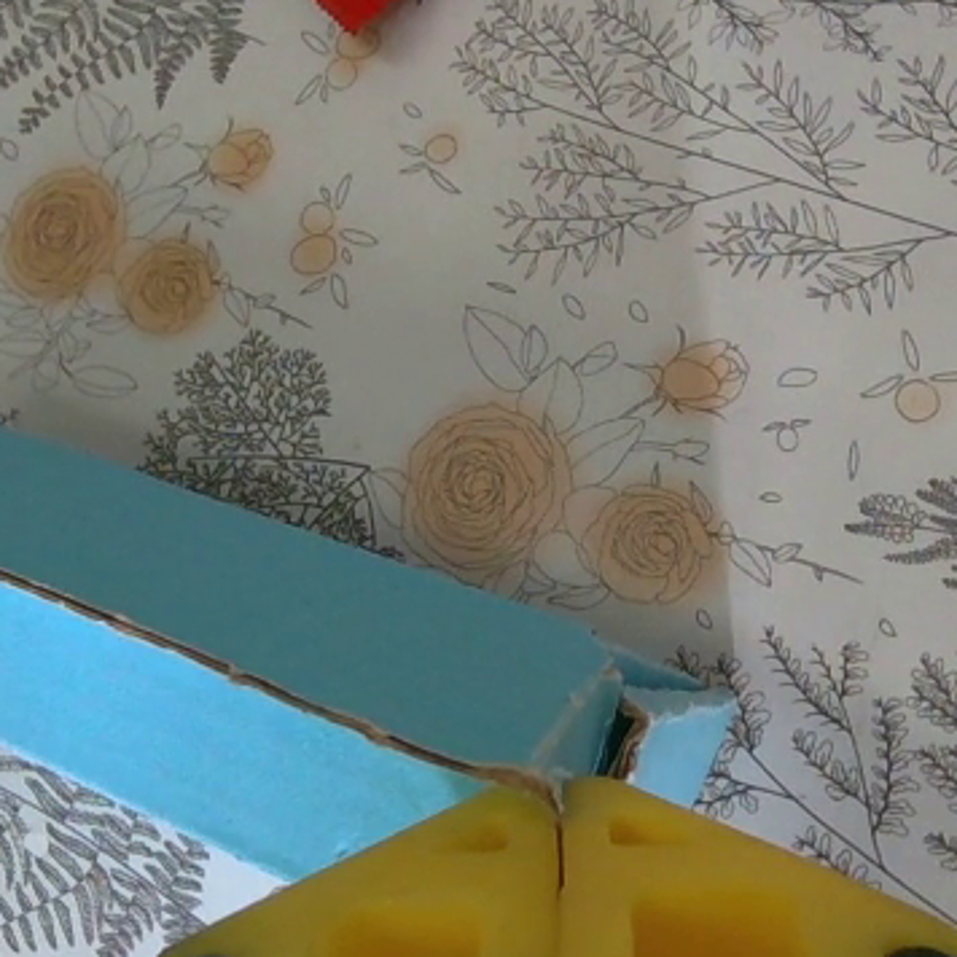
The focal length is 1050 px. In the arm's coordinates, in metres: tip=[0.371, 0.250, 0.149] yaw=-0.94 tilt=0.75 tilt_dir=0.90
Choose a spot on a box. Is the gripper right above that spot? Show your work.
Box: pixel (81, 573)
Going straight down, the gripper lands at: (711, 775)
Error right in the picture ~ -0.051 m
Error up in the picture ~ 0.026 m
Picture right, in the arm's axes = (cos(yaw), sin(yaw)) = (cos(-0.94), sin(-0.94)) = (0.590, -0.808)
Picture up, in the arm's axes = (-sin(yaw), cos(yaw)) = (0.808, 0.590)
Move = error right * picture right + error up * picture up = -0.051 * (0.590, -0.808) + 0.026 * (0.808, 0.590) = (-0.009, 0.057) m
Target = tip + move = (0.371, 0.250) + (-0.009, 0.057) = (0.362, 0.307) m
Distance to move = sqrt((-0.009)**2 + 0.057**2) = 0.058 m
Lined up (within 0.02 m)? 0.058 >= 0.02, so no
